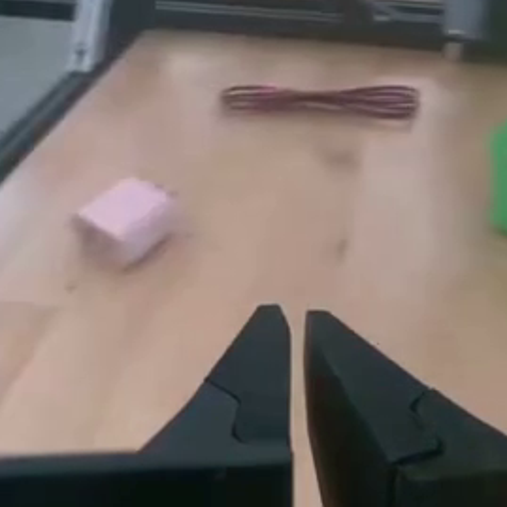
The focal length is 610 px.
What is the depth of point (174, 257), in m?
0.35
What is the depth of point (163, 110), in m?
0.48
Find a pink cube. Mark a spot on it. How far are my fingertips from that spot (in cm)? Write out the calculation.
Where the fingertips would meet: at (314, 350), depth ≈ 10.9 cm
Pink cube: at (125, 221), depth ≈ 33.0 cm
Forward = object depth - fingertip depth = 33.0 - 10.9 = 22.1 cm
Right of the fingertips ≈ -8.0 cm
Down from the fingertips ≈ -3.2 cm
Distance = sqrt(forward^2 + right^2 + down^2) = sqrt(22.1^2 + (-8.0)^2 + (-3.2)^2) = 23.7 cm
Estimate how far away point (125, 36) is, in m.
0.58
